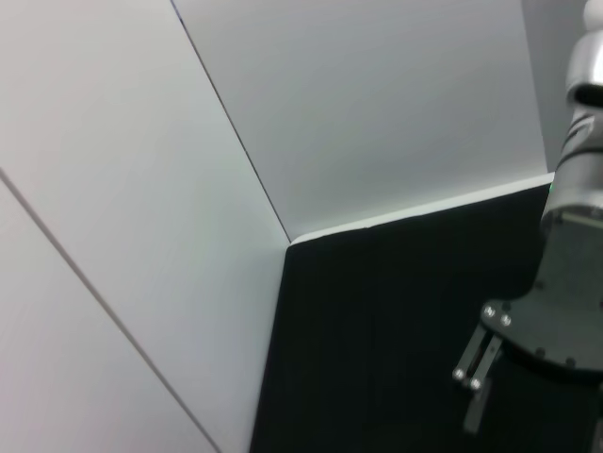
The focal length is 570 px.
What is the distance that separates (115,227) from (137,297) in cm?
6.5

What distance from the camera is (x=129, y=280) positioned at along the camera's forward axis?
510 millimetres

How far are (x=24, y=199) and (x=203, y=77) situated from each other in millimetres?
393

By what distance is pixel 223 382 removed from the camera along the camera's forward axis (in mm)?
632

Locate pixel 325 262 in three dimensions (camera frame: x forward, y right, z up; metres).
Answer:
(0.851, 0.045, -0.050)

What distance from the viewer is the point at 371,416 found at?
24.32 inches

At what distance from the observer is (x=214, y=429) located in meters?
0.592

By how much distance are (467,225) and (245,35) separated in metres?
0.391

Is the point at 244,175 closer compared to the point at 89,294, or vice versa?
the point at 89,294

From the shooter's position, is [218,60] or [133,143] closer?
[133,143]

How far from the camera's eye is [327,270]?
2.740 feet

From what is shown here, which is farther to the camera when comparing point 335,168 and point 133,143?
point 335,168

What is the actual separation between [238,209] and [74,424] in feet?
1.335

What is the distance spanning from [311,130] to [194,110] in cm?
18.2

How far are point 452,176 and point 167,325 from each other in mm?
489

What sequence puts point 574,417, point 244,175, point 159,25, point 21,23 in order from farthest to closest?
point 244,175 > point 159,25 > point 574,417 > point 21,23

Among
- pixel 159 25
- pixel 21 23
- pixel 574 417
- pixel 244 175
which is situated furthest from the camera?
pixel 244 175

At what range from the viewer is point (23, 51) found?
43.7cm

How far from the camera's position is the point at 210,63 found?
2.481ft

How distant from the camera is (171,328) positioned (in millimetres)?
558

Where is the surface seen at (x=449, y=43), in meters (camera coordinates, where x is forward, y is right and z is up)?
(0.730, 0.195, 0.234)

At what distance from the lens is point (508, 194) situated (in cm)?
81.8

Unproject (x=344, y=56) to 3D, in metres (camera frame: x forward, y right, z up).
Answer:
(0.746, 0.063, 0.224)
